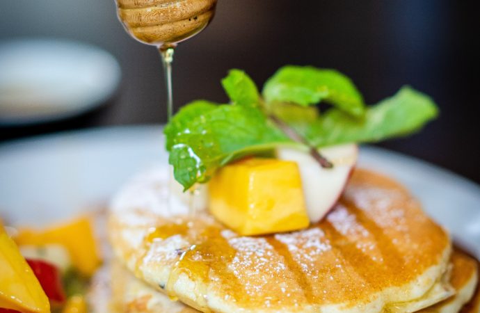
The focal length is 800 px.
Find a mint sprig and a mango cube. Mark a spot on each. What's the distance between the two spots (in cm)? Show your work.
Mint sprig: pixel (285, 120), depth: about 22.0 cm
Mango cube: pixel (259, 197), depth: about 19.5 cm
Gap in the image plane: about 2.1 cm
Depth gap = 22.0 - 19.5 = 2.5 cm
Straight-line distance = sqrt(gap in the image plane^2 + depth gap^2) = sqrt(2.1^2 + 2.5^2) = 3.3 cm
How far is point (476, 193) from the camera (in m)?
0.261
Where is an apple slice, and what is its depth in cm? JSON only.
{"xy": [323, 177], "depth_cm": 20.8}
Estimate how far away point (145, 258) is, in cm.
19.7
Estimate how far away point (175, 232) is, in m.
0.204
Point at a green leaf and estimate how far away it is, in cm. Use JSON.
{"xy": [375, 121], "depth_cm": 23.1}
